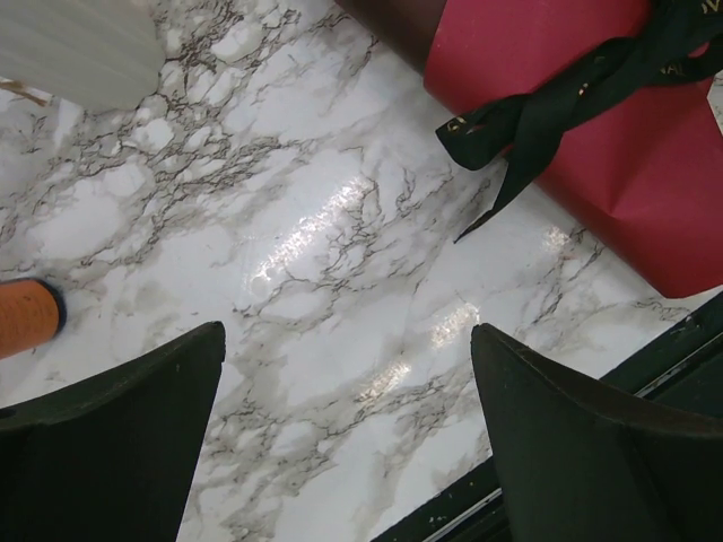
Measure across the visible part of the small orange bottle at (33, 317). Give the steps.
True span ≈ 5.2 cm
Opposite edges: (33, 279), (33, 347)
Apparent span = 347 − 279 = 68 px
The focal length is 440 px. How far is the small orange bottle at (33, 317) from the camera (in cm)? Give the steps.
Depth = focal length × true span / apparent span = 440 × 5.2 / 68 = 33.6 cm
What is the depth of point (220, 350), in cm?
14.6
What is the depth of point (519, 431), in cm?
10.5
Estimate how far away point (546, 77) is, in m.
0.25
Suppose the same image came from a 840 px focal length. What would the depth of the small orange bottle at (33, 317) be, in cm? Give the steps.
Depth = focal length × true span / apparent span = 840 × 5.2 / 68 = 64.2 cm
